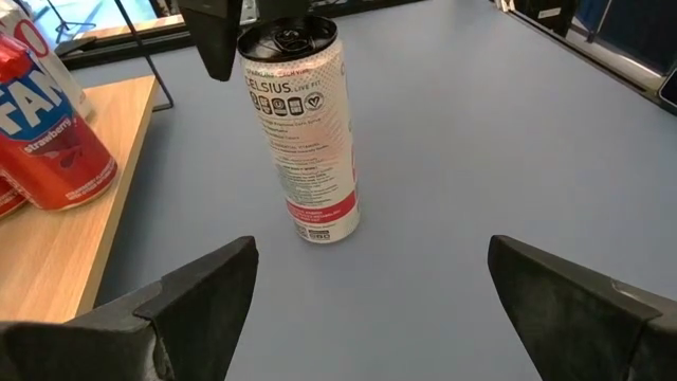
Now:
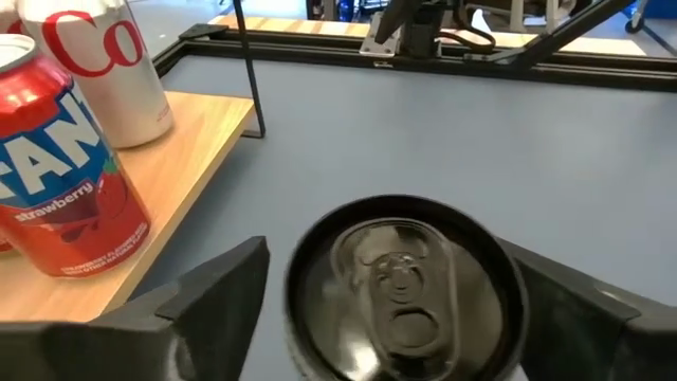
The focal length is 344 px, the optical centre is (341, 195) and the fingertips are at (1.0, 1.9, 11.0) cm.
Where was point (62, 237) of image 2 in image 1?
[61, 163]
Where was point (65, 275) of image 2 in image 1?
[68, 203]
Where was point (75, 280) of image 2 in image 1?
[77, 206]
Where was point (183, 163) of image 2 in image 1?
[117, 129]
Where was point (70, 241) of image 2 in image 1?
[67, 167]
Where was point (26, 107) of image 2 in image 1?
[13, 59]
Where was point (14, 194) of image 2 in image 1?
[21, 128]
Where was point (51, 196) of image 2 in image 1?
[46, 128]
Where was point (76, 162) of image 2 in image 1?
[55, 102]
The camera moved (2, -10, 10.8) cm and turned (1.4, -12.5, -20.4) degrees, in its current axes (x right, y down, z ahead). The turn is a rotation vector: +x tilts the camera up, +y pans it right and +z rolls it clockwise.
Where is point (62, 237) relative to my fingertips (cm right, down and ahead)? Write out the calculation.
Same point in image 1: (61, 163)
Lens distortion: small
Corrected for the turn = (61, 163) rotated by (-1.4, 12.5, 20.4) degrees = (190, 104)
Parallax in y = 104 - 237 = -133 px
Pixels from centre = 104 - 195 = -91 px
Depth = (focal length · move down - pixels from centre · move ahead) / parallax = (344 · (-10) - (-91) · 10.8) / (-133) = (-3440 - (-982.8)) / (-133) = -2457.2 / (-133) = 18.5 cm
Right of the camera ≈ -15.2 cm
Down from the camera ≈ 2.3 cm
Offset = (right, down, depth) - fingertips = (-15.2, 2.3, 18.5) - (1.0, 1.9, 11.0) = (-16.2, 0.4, 7.5) cm
Between the fingers? no
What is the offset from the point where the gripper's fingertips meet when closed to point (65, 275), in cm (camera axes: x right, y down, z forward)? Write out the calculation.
Same point in image 1: (68, 203)
Lens distortion: small
Corrected for the turn = (68, 203) rotated by (-1.4, 12.5, 20.4) degrees = (183, 139)
Parallax in y = 139 - 275 = -136 px
Pixels from centre = 139 - 195 = -56 px
Depth = (focal length · move down - pixels from centre · move ahead) / parallax = (344 · (-10) - (-56) · 10.8) / (-136) = (-3440 - (-604.8)) / (-136) = -2835.2 / (-136) = 20.8 cm
Right of the camera ≈ -17.0 cm
Down from the camera ≈ 4.9 cm
Offset = (right, down, depth) - fingertips = (-17.0, 4.9, 20.8) - (1.0, 1.9, 11.0) = (-18.0, 3.0, 9.8) cm
Between the fingers? no
